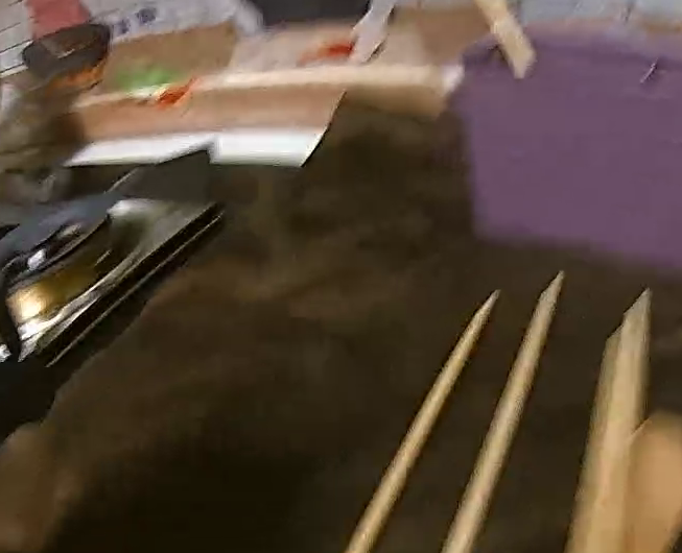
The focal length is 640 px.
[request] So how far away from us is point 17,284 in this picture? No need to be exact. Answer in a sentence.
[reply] That's 39 cm.
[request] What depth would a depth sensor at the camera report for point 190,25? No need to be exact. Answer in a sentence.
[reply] The depth is 62 cm.
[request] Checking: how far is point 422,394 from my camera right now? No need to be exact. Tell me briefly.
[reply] Approximately 26 cm.
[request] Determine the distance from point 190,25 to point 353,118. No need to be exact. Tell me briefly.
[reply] Just about 25 cm.
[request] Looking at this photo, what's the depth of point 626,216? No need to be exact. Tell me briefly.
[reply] Estimated at 30 cm.
